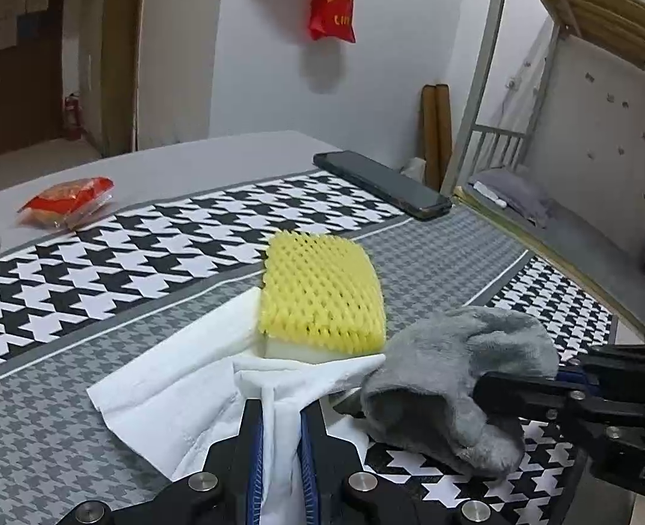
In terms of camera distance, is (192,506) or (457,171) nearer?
(192,506)

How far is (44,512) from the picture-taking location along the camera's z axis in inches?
3.46

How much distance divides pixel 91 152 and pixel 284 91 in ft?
6.638

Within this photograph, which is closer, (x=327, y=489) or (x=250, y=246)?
(x=327, y=489)

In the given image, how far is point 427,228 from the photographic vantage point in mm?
356

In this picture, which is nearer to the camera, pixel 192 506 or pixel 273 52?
pixel 192 506

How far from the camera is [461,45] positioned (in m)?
1.958

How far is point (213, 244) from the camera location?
262 mm

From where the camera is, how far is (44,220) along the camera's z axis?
0.239 meters

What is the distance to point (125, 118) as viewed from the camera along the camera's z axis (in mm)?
2248

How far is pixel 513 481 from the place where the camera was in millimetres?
144

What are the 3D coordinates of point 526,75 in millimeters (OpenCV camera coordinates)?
(1215, -1132, 1743)

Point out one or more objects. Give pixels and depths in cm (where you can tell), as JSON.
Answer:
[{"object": "phone", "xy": [380, 185], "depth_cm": 39.5}, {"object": "yellow mesh sponge", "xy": [320, 296]}, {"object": "white towel", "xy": [182, 407], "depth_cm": 13.6}]

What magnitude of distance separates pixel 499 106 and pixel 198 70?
1710mm

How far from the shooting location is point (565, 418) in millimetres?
118

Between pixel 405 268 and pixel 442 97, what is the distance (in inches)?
86.00

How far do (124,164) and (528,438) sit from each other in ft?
1.478

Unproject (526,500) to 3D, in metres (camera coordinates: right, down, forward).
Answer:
(0.107, 0.111, 0.135)
